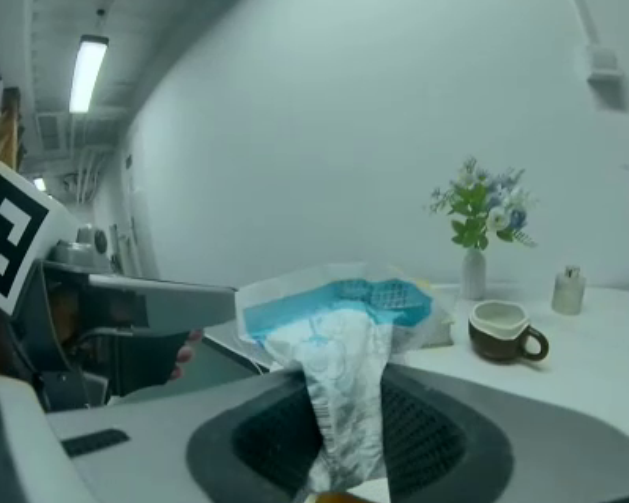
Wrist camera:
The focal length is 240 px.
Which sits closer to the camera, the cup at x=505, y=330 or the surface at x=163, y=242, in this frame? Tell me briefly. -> Looks like the cup at x=505, y=330.
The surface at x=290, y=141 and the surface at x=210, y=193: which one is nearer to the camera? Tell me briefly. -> Closer: the surface at x=290, y=141
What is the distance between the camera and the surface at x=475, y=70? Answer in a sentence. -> It's about 44.9 cm away.
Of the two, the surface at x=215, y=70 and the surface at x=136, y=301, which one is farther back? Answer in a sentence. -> The surface at x=215, y=70 is farther.
